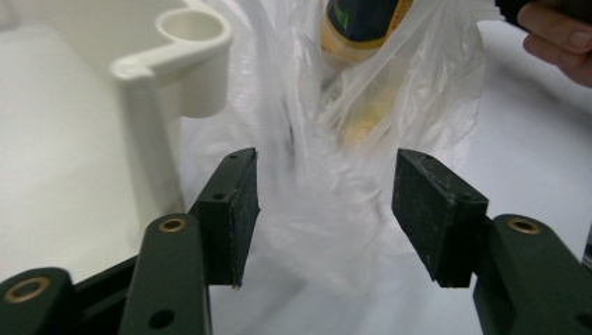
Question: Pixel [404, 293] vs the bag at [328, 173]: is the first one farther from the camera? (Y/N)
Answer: N.

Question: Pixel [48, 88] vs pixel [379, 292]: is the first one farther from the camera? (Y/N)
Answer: Y.

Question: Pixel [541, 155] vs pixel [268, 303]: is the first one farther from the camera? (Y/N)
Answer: Y.

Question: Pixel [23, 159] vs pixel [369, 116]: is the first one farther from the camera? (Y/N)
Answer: N.

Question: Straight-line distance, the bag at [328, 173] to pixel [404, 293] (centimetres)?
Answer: About 6.6 cm.

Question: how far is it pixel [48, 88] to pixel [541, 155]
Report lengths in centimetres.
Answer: About 30.7 cm.

